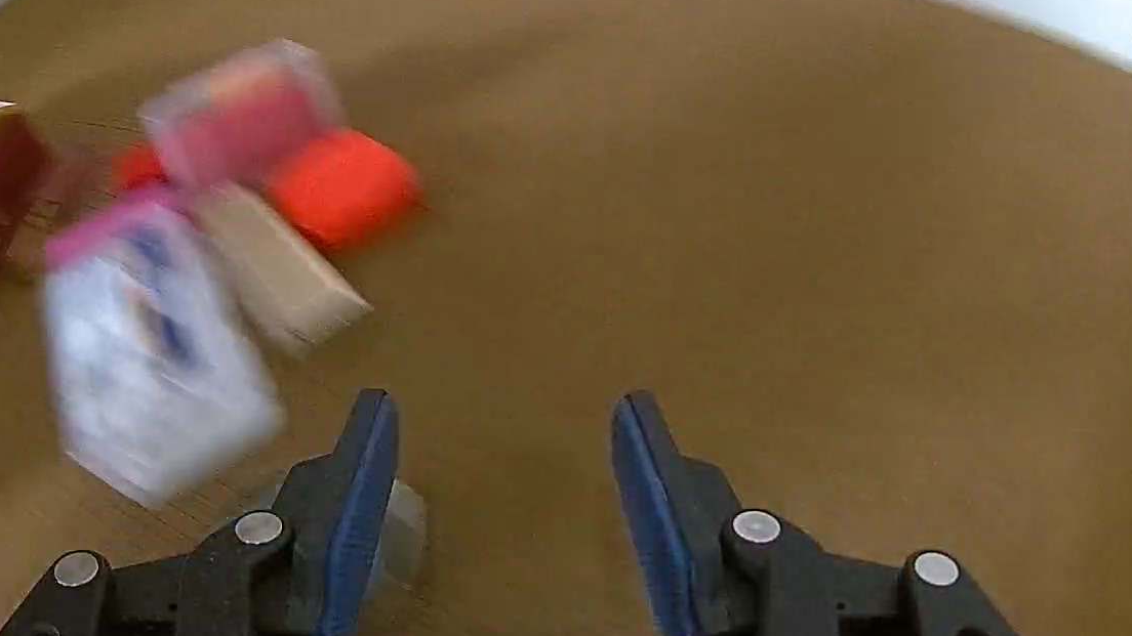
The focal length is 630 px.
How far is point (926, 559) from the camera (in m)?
0.063
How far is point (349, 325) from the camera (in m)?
0.196
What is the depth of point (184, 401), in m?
0.162
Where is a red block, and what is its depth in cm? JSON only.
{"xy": [342, 185], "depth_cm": 21.4}
